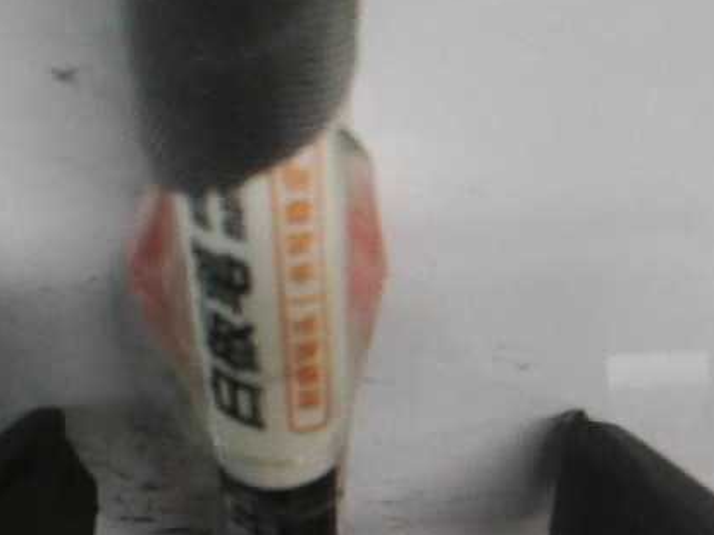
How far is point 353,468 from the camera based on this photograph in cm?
12.6

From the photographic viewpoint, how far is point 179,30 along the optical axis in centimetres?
7.7

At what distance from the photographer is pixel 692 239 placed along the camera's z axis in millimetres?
108

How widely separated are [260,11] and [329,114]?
1.1 centimetres

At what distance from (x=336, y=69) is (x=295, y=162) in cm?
1.0

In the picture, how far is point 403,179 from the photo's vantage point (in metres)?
0.101

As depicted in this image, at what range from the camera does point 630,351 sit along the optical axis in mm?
117

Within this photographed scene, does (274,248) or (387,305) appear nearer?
(274,248)

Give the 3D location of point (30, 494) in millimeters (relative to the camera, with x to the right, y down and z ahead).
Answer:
(-39, 27, 100)

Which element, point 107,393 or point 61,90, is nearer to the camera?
point 61,90

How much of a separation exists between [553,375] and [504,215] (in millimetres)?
27

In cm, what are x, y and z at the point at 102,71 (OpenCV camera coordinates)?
(-2.8, -2.1, 9.2)

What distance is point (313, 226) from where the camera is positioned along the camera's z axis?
0.080 meters

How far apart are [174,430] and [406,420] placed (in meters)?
0.033

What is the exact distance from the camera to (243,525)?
9.6 cm

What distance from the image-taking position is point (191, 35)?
0.251 feet

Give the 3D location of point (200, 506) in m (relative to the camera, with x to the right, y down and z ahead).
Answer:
(-0.024, 0.037, 0.128)

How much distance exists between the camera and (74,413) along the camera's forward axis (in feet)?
0.385

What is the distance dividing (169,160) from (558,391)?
67 millimetres

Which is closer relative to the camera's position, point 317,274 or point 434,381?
point 317,274

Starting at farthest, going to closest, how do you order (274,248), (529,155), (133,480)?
(133,480) → (529,155) → (274,248)

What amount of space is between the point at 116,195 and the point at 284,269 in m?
0.030

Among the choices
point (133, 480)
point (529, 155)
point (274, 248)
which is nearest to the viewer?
point (274, 248)
